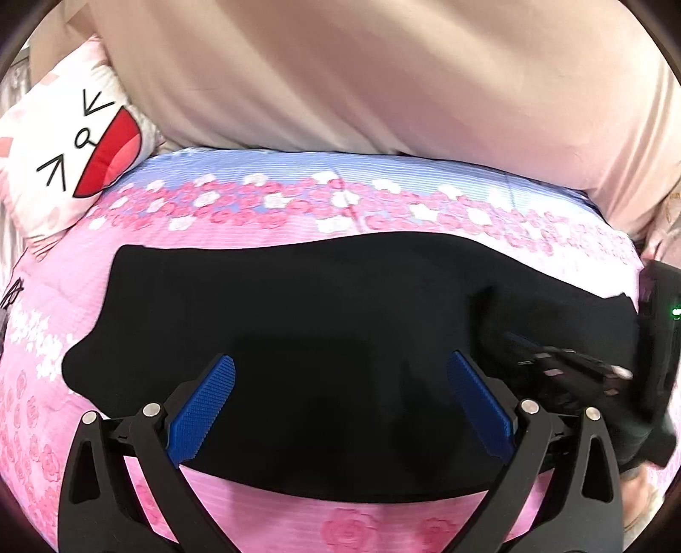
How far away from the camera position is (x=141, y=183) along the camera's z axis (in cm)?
35.9

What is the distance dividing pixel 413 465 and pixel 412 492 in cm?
2.0

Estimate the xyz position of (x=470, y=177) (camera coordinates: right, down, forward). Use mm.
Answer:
(230, -174, 393)

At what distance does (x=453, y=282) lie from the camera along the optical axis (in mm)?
219

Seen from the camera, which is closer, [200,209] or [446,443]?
[446,443]

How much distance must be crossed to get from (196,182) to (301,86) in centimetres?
21.9

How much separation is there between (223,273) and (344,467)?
0.589 ft

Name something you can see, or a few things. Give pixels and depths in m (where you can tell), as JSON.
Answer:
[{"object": "white cat-face pillow", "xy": [72, 157]}, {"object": "pink flowered bedspread", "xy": [264, 200], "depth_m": 0.323}]

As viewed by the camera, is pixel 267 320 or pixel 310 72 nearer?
pixel 267 320

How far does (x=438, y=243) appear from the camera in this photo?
0.23m

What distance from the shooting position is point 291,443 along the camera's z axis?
13.7cm

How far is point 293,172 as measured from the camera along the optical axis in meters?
0.38

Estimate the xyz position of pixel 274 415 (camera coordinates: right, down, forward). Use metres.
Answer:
(-0.042, 0.089, 0.148)

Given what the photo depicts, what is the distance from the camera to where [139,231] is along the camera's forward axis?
275 millimetres

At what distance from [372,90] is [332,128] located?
0.10m

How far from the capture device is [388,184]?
1.205ft

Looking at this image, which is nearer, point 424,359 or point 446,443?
point 446,443

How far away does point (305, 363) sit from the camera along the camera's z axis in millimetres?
172
